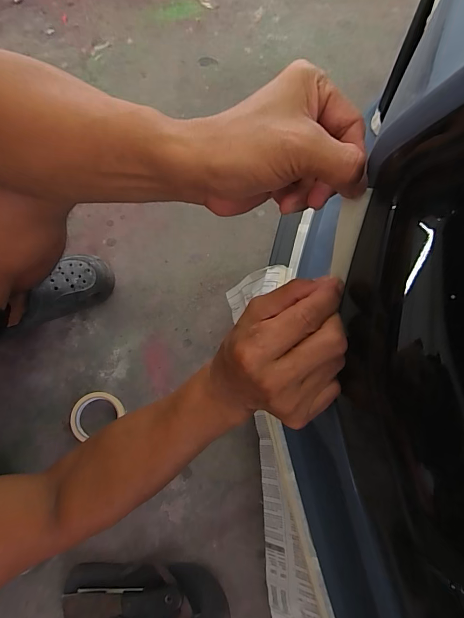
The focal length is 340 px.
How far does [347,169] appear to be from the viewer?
214mm

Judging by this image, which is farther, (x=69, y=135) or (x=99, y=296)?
(x=99, y=296)

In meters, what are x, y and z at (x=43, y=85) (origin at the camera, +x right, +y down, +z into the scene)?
(-0.134, -0.155, 0.251)

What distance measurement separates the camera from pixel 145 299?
2.347ft

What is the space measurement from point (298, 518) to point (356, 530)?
67 millimetres

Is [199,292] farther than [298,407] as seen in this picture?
Yes

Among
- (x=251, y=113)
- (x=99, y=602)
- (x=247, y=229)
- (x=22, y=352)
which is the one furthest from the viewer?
(x=247, y=229)

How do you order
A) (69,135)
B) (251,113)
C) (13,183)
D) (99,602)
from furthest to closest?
(99,602) > (13,183) > (69,135) > (251,113)

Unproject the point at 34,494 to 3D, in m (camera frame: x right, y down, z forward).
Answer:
(-0.171, 0.161, 0.262)

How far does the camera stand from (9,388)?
61.9 centimetres

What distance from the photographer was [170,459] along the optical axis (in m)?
0.29

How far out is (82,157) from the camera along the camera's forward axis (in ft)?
0.84

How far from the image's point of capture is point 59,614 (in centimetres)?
49.8

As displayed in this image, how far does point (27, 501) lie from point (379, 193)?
355 mm

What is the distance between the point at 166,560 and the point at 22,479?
0.38 metres

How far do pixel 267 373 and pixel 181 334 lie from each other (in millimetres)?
483

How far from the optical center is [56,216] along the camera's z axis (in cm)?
38.4

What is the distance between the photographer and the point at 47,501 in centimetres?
26.3

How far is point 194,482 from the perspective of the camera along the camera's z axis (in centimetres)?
58.9

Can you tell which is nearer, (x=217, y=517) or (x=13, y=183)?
(x=13, y=183)

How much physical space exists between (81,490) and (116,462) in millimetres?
37

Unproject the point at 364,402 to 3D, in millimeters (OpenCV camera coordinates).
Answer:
(96, 71, 255)

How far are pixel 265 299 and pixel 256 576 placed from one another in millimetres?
534
